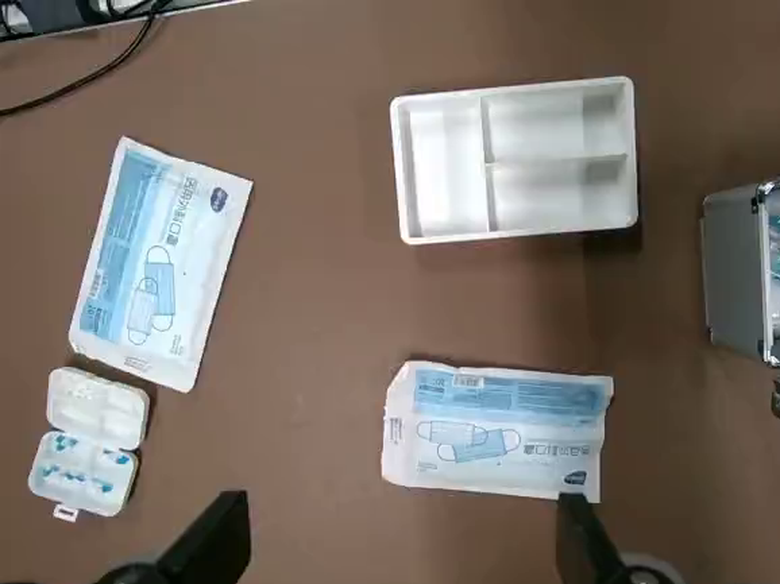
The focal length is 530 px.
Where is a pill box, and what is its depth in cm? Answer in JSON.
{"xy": [85, 464], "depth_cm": 59.8}
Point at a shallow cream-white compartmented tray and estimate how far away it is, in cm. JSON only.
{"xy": [522, 161], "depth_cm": 54.2}
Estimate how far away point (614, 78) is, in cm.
50.3
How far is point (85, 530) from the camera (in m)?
0.620
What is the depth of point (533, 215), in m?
0.550
